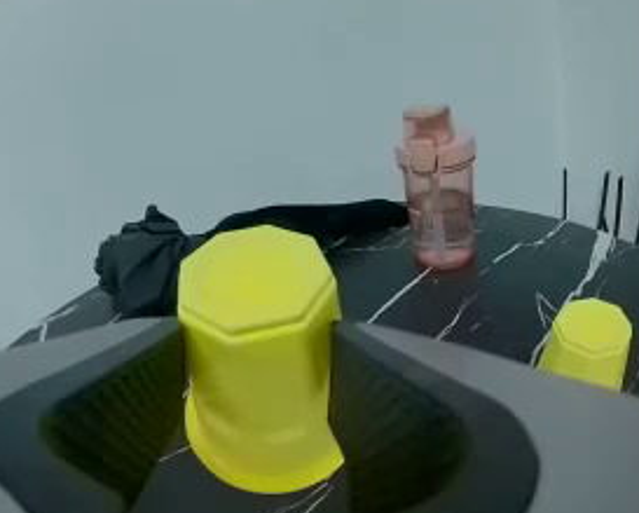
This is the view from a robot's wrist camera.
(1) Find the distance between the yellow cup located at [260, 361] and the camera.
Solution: Looks like 11.2 centimeters.
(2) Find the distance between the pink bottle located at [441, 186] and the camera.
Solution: Looks like 36.2 centimeters.
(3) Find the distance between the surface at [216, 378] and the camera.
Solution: Looks like 11.5 centimeters.
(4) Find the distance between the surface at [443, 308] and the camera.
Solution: Looks like 36.1 centimeters.
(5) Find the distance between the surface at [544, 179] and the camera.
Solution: Looks like 87.4 centimeters.
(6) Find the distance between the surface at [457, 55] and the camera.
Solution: Looks like 66.9 centimeters.
